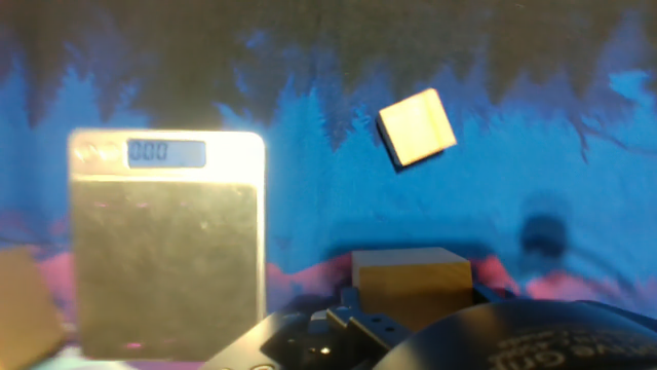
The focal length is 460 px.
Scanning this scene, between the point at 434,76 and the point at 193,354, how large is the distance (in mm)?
205

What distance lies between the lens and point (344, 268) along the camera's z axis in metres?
0.267

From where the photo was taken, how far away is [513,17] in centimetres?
25.8

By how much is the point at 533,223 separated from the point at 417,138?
9.1cm

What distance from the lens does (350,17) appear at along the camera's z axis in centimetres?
25.8

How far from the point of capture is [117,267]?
25.3 centimetres

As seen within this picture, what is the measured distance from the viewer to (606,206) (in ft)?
0.867

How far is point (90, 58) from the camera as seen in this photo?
260 mm

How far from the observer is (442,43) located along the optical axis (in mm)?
259

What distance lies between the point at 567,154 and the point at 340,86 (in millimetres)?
133

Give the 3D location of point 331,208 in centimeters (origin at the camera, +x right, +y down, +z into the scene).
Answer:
(-0.2, 1.2, 26.5)

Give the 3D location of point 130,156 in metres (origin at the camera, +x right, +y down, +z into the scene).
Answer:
(-0.111, -0.016, 0.253)

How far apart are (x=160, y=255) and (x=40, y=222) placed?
0.077 meters

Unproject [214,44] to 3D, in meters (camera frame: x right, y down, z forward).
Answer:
(-0.067, -0.079, 0.259)

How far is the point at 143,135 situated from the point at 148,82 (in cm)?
3.0

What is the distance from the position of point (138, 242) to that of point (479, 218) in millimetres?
190

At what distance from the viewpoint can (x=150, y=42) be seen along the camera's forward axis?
25.9cm

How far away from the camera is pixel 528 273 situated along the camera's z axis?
0.267 m
